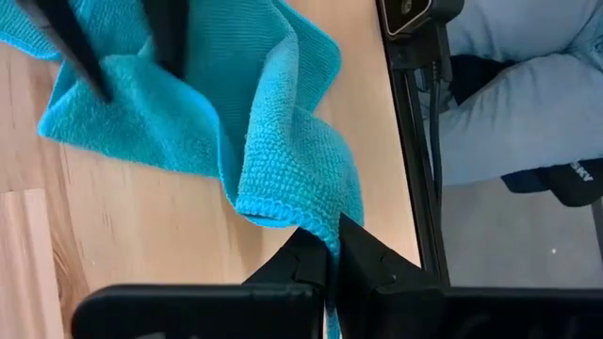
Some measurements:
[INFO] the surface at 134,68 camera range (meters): 0.161
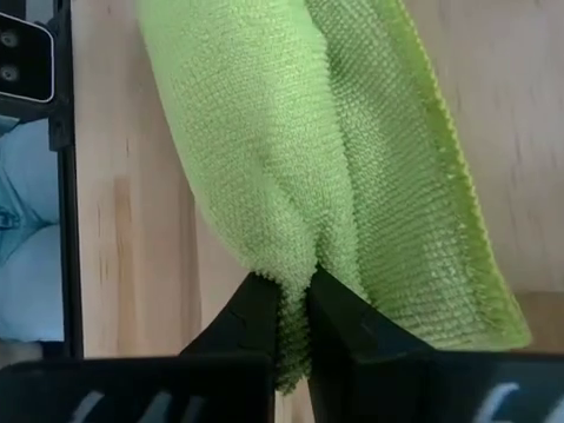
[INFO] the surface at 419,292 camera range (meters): 0.100
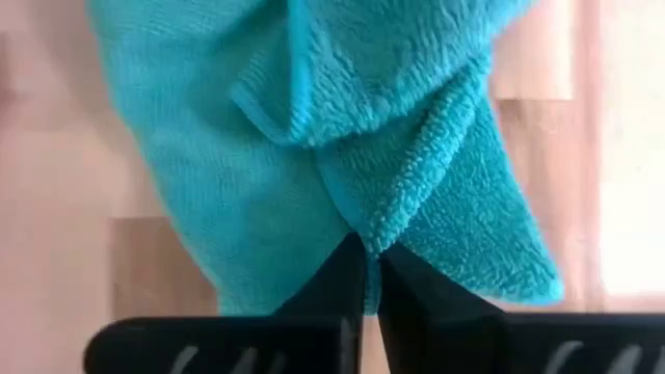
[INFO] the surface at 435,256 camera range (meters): 0.114
